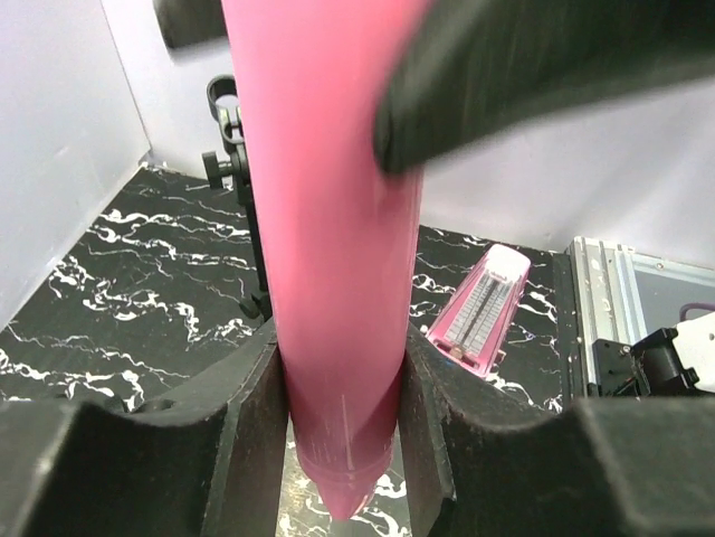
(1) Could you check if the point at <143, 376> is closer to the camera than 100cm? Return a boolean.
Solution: true
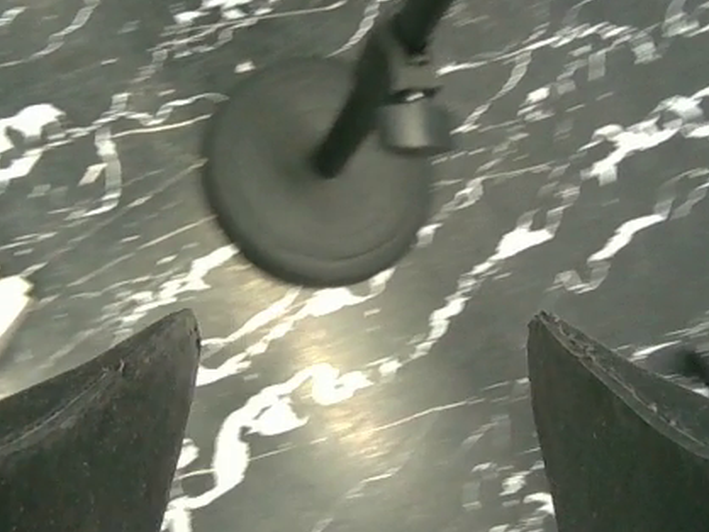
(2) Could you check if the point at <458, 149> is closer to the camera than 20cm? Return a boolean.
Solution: false
